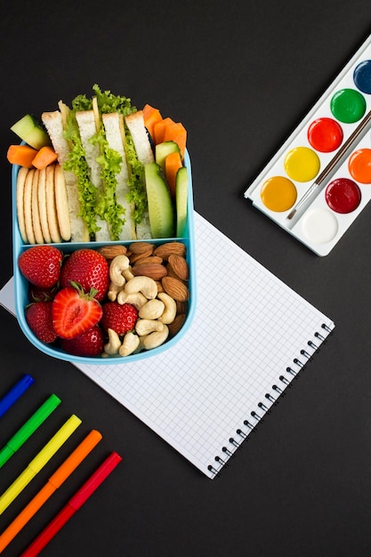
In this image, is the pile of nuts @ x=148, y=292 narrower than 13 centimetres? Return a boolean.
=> true
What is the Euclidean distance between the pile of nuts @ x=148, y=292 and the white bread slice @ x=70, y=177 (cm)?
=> about 10.3 centimetres
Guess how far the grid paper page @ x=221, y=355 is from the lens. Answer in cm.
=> about 73.2 centimetres
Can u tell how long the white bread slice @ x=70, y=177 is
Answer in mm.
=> about 94 millimetres
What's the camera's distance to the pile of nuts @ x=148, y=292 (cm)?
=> about 64.8 centimetres
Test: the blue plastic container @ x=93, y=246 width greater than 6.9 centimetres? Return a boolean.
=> true
